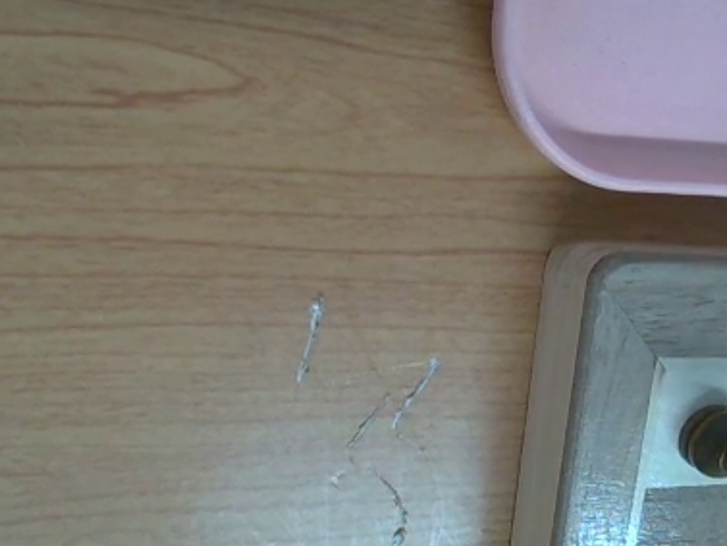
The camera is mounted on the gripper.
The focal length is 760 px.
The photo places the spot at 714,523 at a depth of 18 cm.
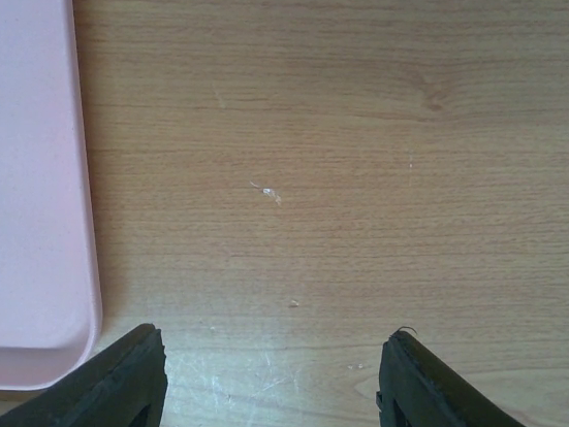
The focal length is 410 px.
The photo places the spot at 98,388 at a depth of 6 cm.
